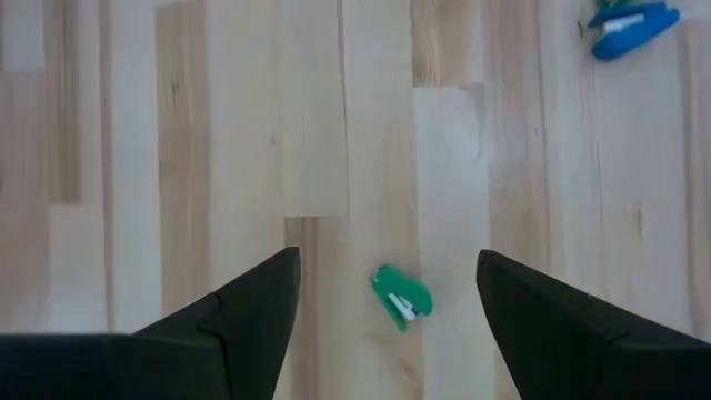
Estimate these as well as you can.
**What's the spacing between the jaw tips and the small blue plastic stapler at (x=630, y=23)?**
Distance is 207 mm.

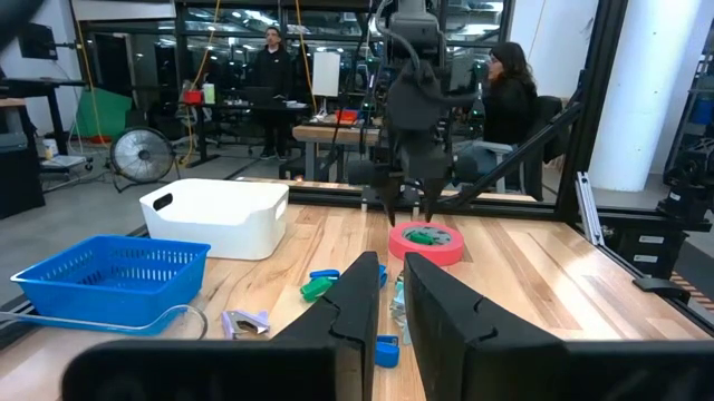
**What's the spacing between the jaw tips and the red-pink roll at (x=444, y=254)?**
Distance is 440 mm.

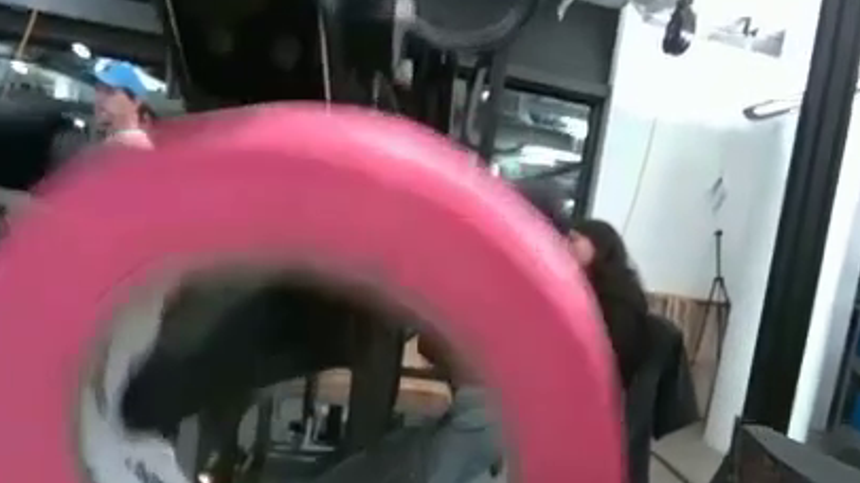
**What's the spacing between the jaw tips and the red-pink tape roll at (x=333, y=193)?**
Distance is 56 mm.

